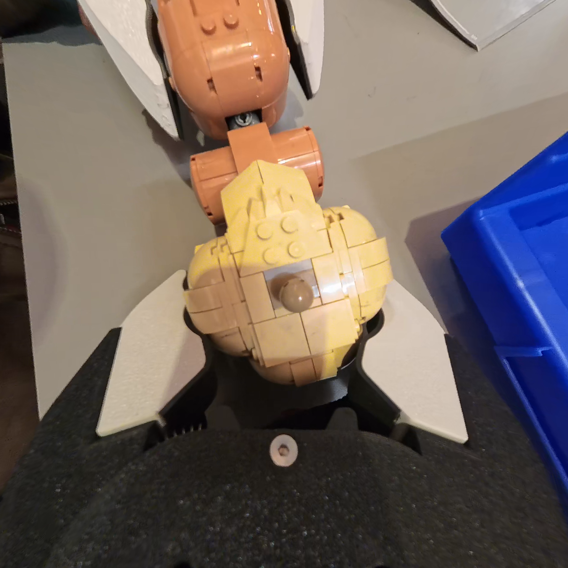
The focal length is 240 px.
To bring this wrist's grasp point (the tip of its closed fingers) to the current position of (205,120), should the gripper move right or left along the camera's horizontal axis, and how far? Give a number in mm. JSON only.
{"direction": "left", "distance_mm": 34}

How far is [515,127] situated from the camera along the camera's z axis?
172mm

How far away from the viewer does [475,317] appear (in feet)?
0.474

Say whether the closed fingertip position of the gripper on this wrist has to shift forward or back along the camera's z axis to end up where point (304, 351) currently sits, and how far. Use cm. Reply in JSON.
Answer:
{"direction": "back", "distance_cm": 6.3}

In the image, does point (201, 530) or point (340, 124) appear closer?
point (201, 530)

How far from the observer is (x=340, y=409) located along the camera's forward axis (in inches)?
2.39

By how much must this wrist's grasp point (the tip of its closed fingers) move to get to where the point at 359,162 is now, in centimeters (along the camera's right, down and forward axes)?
(5.5, -8.0, 2.8)

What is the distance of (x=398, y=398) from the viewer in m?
0.065

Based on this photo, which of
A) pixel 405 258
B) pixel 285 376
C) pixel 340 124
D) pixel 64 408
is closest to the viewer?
pixel 64 408

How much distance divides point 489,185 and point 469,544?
19.9cm

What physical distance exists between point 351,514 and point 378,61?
0.899 feet

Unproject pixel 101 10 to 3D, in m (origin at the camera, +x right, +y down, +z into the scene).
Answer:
(-0.069, -0.104, 0.091)

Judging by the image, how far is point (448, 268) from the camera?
0.499 ft

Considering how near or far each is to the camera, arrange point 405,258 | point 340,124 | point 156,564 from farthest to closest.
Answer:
point 340,124 → point 405,258 → point 156,564

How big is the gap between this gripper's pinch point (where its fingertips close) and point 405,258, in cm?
8.0

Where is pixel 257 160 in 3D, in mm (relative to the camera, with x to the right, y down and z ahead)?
(-11, -50, 95)

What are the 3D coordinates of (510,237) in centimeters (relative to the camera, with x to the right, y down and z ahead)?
(9.6, -2.0, 10.1)

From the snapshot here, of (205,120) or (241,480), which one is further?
(205,120)

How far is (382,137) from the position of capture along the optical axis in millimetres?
176

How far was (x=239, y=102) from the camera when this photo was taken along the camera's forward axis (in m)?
0.094

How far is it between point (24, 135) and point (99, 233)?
0.385 feet

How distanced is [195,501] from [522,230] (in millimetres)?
212

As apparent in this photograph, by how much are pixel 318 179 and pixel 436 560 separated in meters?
0.113

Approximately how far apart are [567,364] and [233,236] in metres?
0.132

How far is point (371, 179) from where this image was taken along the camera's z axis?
169 millimetres

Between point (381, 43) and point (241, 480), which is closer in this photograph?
point (241, 480)

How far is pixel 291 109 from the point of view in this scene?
186 mm
